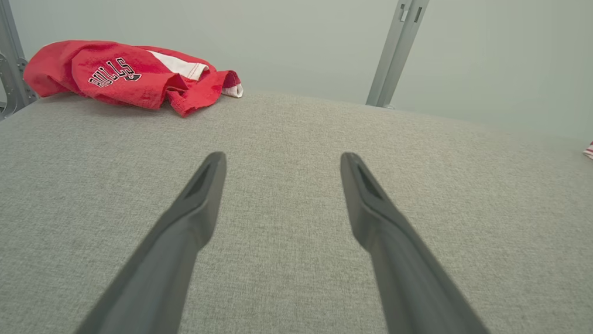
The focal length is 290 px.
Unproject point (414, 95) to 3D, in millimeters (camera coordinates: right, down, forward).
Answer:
(315, -190, 772)

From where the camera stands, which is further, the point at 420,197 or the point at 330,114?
the point at 330,114

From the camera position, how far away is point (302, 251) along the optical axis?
209mm

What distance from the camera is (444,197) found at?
0.285 meters

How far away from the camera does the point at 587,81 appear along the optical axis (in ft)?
2.475

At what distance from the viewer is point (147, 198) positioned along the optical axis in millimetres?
217

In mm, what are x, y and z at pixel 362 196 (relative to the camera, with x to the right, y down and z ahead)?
(20, 9, 91)

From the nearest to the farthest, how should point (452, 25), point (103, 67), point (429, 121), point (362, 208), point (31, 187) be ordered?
point (362, 208) < point (31, 187) < point (103, 67) < point (429, 121) < point (452, 25)

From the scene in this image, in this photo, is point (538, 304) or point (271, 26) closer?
point (538, 304)

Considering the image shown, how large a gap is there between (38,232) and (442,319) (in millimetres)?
237

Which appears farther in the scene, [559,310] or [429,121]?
[429,121]

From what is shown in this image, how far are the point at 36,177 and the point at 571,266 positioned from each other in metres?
0.449

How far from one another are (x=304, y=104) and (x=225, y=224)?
250mm

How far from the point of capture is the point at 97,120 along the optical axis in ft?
0.946

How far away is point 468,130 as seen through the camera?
43.3cm

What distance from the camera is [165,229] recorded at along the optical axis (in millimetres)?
75

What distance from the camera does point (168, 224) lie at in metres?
0.076

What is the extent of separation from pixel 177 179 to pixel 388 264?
0.206 metres

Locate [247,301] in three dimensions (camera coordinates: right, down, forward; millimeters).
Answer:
(-30, 82, 177)

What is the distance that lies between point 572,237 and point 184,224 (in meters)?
0.353

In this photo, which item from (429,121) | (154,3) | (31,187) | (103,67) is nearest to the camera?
(31,187)

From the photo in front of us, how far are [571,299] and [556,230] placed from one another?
80mm

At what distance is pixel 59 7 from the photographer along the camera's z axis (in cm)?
57.6
